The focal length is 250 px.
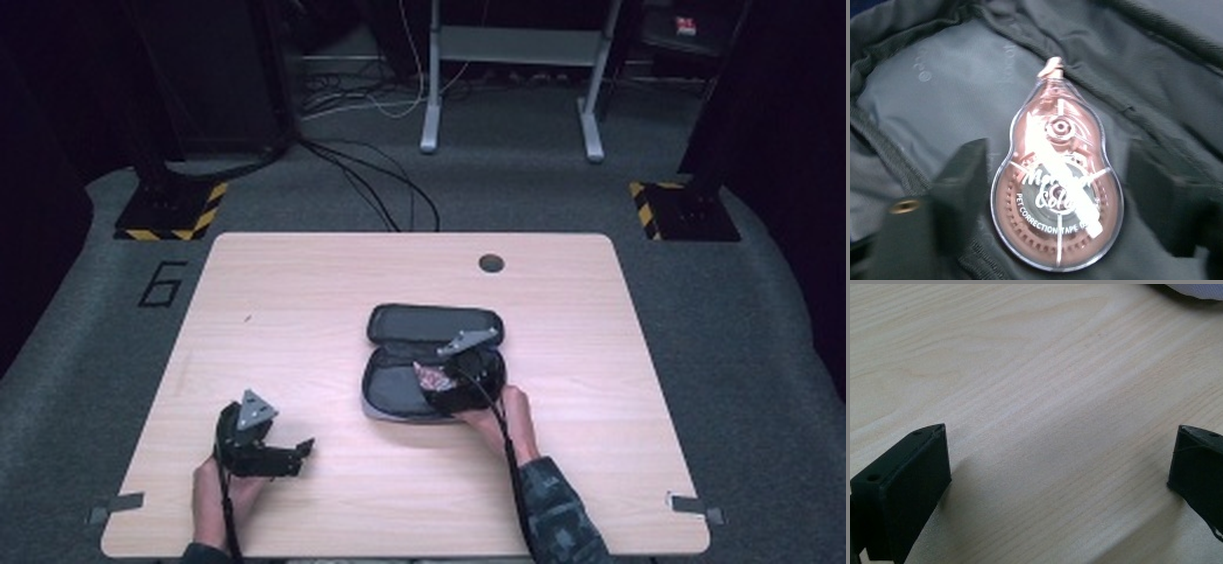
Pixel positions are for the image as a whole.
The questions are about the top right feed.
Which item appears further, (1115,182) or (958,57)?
(958,57)

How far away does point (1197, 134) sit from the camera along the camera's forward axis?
0.111 metres

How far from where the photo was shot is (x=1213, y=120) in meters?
0.104

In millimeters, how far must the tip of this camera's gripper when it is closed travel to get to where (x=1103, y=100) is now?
39

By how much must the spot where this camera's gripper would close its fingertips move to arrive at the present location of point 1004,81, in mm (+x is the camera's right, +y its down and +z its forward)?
(-25, -38, 22)

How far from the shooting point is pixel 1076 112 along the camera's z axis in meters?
0.099

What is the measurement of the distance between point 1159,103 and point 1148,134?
0.050 ft

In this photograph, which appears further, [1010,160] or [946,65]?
[946,65]

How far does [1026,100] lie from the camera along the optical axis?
11.9cm

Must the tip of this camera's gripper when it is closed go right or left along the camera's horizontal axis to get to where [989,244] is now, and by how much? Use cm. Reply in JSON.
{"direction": "left", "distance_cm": 2.4}

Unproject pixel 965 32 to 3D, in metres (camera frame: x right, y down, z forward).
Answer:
(-0.041, -0.063, 0.148)

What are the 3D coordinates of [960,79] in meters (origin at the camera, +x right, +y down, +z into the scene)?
(-0.041, -0.032, 0.134)

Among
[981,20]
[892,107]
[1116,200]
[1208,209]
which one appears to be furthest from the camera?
[981,20]

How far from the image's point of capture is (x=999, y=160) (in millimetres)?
98

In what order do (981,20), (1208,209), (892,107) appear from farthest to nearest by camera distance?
1. (981,20)
2. (892,107)
3. (1208,209)

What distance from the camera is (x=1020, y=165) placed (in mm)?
86

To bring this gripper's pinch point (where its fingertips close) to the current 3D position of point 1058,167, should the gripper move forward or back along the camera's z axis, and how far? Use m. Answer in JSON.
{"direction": "back", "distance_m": 0.028}

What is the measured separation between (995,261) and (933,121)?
0.073m

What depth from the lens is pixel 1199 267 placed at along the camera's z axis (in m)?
0.083

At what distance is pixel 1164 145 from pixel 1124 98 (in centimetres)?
2.8

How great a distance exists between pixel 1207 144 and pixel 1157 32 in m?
0.053

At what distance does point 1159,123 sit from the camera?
0.118 metres

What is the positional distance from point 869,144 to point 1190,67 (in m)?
0.142

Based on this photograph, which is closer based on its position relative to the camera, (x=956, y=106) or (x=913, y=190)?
(x=913, y=190)

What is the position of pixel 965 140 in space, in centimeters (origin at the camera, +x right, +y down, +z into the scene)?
(-3.3, 0.0, 11.9)

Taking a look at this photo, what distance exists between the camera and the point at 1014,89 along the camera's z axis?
13.2 cm

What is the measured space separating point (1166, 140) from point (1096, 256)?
6.6cm
